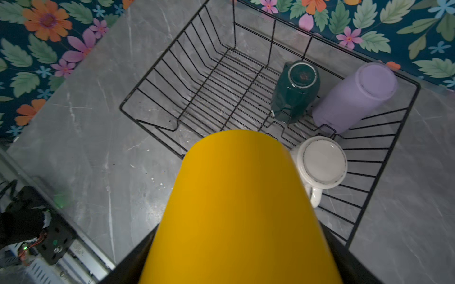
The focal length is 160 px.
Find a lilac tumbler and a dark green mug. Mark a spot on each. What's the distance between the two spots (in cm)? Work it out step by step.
Lilac tumbler: at (357, 95), depth: about 24.4 cm
Dark green mug: at (296, 91), depth: about 26.5 cm
Offset in the image plane: about 8.7 cm
Depth offset = 26.5 - 24.4 = 2.1 cm
Total distance = sqrt(offset in the image plane^2 + depth offset^2) = sqrt(8.7^2 + 2.1^2) = 8.9 cm
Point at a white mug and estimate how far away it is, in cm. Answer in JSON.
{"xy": [318, 156], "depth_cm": 26.4}
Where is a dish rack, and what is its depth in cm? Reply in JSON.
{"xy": [204, 91], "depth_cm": 43.6}
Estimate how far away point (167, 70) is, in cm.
46.5
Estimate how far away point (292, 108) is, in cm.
29.9
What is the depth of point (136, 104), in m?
0.448
